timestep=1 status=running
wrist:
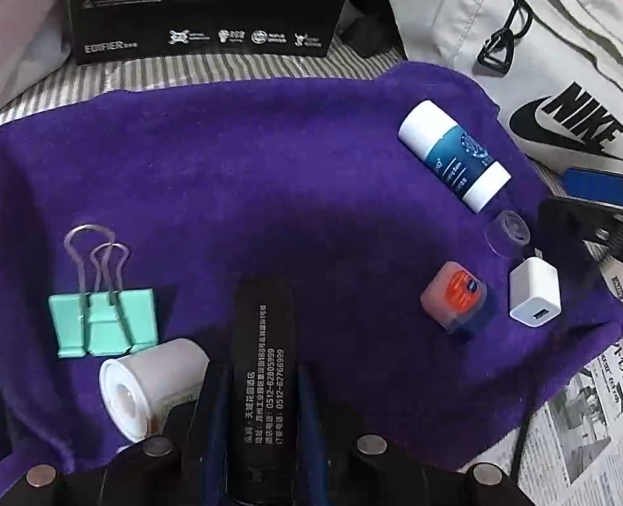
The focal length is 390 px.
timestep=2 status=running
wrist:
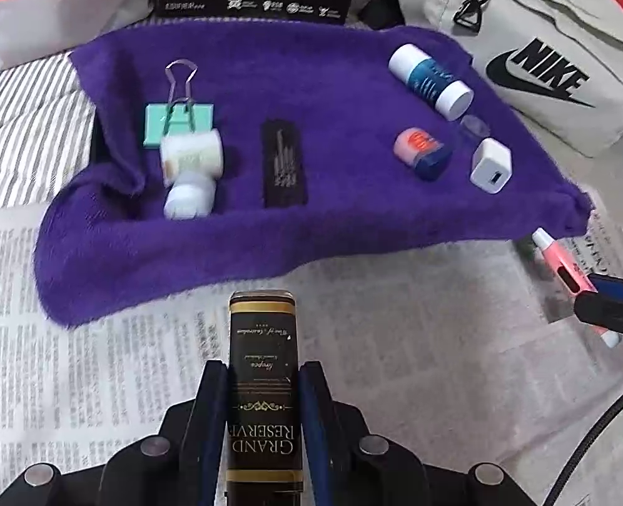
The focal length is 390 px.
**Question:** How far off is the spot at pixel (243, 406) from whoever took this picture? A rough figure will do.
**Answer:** Roughly 108 mm from the viewpoint.

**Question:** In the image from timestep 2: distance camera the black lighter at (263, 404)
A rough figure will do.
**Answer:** About 109 mm from the camera.

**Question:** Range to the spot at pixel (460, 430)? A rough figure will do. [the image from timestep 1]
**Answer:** Depth: 160 mm.

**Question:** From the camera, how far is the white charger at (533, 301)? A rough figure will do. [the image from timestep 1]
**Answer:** Estimated at 188 mm.

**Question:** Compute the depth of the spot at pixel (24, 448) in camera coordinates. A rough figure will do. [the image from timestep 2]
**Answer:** Approximately 115 mm.

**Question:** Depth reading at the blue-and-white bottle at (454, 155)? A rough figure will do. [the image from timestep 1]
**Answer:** That's 225 mm.

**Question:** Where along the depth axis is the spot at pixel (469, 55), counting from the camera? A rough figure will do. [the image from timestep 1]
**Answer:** Roughly 256 mm from the viewpoint.

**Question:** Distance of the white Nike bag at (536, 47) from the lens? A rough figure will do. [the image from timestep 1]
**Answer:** I'd say 235 mm.

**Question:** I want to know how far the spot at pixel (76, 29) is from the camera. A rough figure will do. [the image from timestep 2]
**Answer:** Looks like 254 mm.

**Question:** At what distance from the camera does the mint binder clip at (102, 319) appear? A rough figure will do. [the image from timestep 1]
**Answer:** 128 mm or so.

